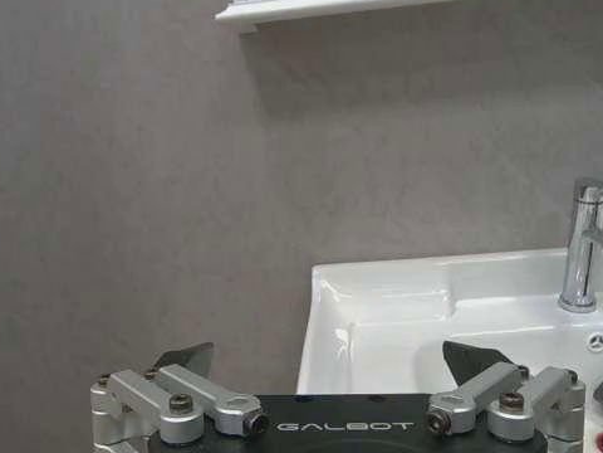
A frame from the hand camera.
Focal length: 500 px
Question: How far is the spot at pixel (229, 112) from where the picture was taken (millimeters)? Digits only.
Answer: 767

Question: the depth at the spot at pixel (273, 161) (millimeters)? Digits only.
Answer: 782

Question: Quick one: depth of the spot at pixel (161, 58) (millimeters)? Digits only.
Answer: 754

Question: Is the spot at pixel (461, 256) less than 1300mm away from where the picture was taken?
Answer: Yes.

Question: Distance of the spot at pixel (601, 417) from the lens (millimeters)? Digits only.
Answer: 664

Question: distance from the spot at pixel (601, 417) to the spot at pixel (461, 256) (millimeters)? Digits only.
Answer: 292

Question: From the camera, how far is the spot at pixel (455, 29) (millimeters)? Digits only.
Answer: 706

Question: need distance the spot at pixel (273, 161) to the spot at pixel (312, 88)
I need it in millimeters. Digits only.
Answer: 126

